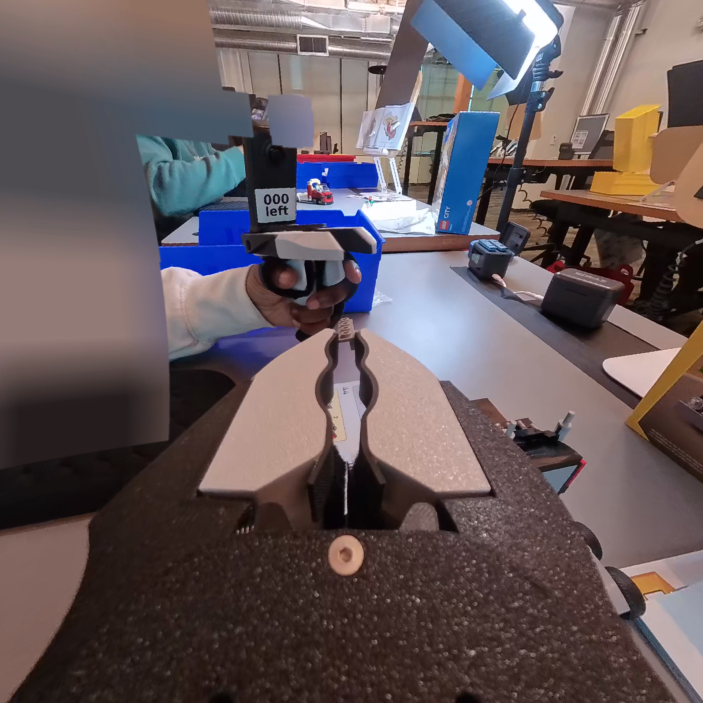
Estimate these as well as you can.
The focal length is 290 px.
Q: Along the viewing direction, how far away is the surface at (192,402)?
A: The surface at (192,402) lies at roughly 253 mm from the camera.
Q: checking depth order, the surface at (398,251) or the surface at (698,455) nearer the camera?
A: Of the surface at (398,251) and the surface at (698,455), the shallower in depth is the surface at (698,455).
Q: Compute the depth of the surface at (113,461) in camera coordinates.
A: Relative to the camera, the surface at (113,461) sits at a depth of 204 mm.
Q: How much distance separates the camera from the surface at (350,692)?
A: The camera's distance to the surface at (350,692) comes out to 37 mm.
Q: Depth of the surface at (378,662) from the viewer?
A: The surface at (378,662) sits 40 mm from the camera.
